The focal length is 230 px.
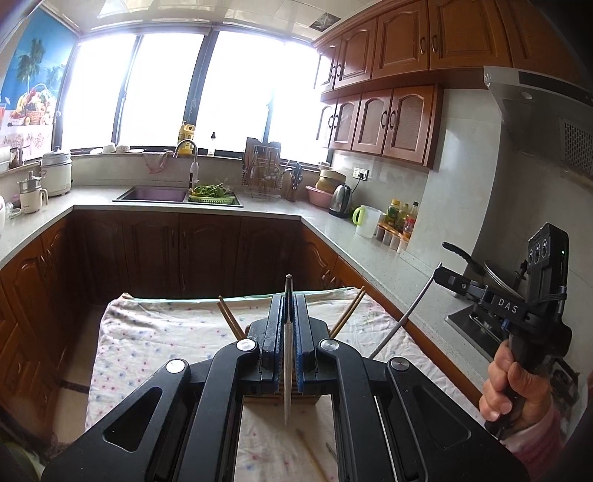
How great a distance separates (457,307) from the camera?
2.125ft

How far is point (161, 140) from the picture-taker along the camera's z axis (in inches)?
61.41

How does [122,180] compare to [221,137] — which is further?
[221,137]

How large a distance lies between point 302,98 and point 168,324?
2053 mm

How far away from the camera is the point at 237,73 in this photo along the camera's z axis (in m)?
1.528

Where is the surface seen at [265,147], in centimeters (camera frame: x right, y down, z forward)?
(-14.4, -68.5, 153.8)

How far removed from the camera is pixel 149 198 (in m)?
1.398

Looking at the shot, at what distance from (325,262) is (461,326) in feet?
2.341

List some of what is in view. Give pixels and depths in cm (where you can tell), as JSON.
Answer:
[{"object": "metal chopstick", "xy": [287, 370]}, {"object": "flowered tablecloth", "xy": [148, 333], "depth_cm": 41.9}]

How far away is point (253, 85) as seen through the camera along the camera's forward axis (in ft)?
5.312

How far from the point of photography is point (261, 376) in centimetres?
6.6

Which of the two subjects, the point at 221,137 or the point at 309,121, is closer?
the point at 221,137

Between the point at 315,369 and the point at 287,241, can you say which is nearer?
the point at 315,369

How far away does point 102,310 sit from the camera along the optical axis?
3.760 feet

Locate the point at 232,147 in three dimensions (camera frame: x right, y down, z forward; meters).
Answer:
(-0.442, -0.809, 1.768)

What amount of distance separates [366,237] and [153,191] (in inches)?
57.11

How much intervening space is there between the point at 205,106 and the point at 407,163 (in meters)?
1.580

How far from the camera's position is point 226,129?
66.94 inches
